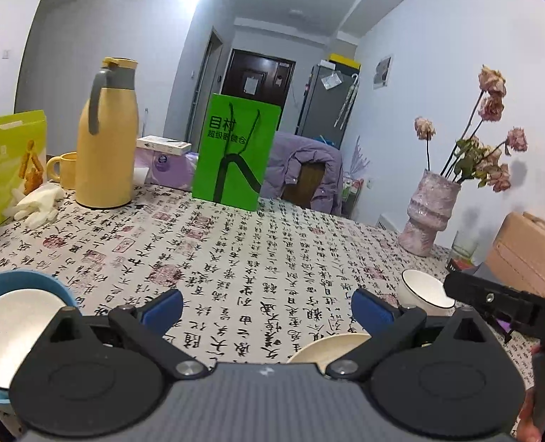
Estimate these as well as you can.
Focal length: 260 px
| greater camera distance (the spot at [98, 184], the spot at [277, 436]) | the spot at [98, 184] |
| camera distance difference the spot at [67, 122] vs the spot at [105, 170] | 1.96 metres |
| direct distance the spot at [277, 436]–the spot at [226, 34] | 4.82 metres |
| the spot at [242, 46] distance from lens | 4.06 metres |
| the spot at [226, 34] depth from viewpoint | 3.59 metres |
